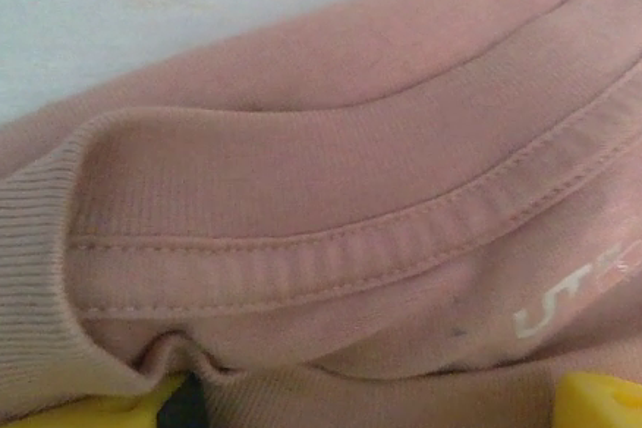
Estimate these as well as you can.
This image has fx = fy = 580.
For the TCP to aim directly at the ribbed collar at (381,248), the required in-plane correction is 0 inches to the right and 1 inch up.
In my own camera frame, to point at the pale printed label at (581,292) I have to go up.
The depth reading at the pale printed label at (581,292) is 4 inches.
